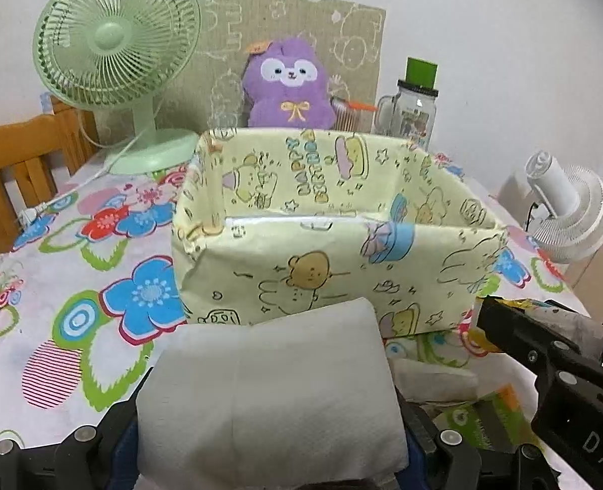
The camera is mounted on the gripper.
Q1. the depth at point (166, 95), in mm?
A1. approximately 505 mm

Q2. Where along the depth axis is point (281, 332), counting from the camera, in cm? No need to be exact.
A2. approximately 11 cm

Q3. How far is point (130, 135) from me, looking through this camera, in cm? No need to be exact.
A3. approximately 53 cm

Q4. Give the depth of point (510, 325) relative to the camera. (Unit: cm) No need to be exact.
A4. approximately 11 cm

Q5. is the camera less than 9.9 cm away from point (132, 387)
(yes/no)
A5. no

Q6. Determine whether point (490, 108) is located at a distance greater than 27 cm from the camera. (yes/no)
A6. yes

